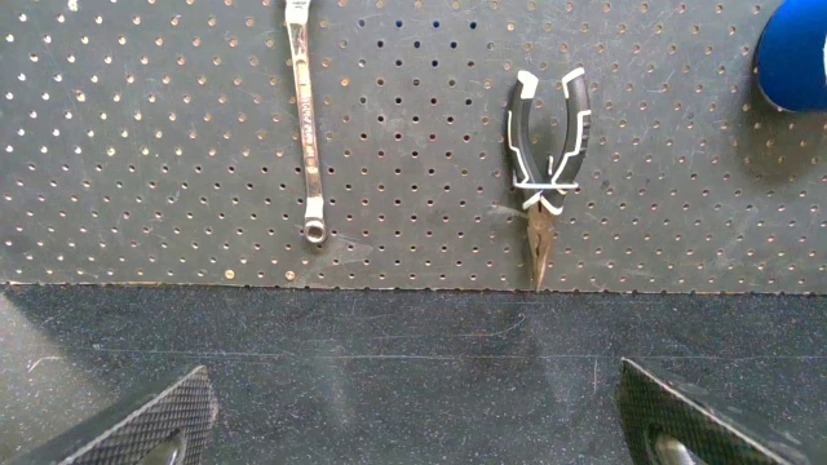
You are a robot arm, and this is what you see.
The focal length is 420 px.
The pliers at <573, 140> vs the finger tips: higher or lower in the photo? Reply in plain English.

In the photo, the pliers at <573, 140> appears higher than the finger tips.

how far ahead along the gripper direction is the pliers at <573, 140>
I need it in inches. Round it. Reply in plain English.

In the pointing direction, the distance still to close between the jaws and the pliers at <573, 140> is 8 inches.

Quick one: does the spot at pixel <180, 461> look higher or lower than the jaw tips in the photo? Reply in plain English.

In the photo, the spot at pixel <180, 461> appears lower than the jaw tips.

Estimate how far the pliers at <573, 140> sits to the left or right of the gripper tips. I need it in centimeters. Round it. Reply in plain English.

The left-right offset of the pliers at <573, 140> with respect to the end effector is 10 centimeters to the right.

